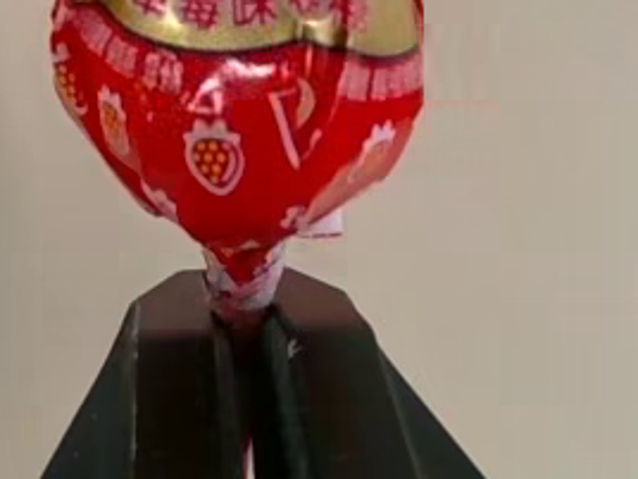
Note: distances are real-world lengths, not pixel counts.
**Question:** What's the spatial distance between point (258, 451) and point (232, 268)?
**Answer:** 0.015 m

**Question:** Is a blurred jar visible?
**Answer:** no

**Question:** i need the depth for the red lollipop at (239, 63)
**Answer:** 0.069 m

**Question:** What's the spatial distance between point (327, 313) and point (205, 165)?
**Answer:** 0.019 m

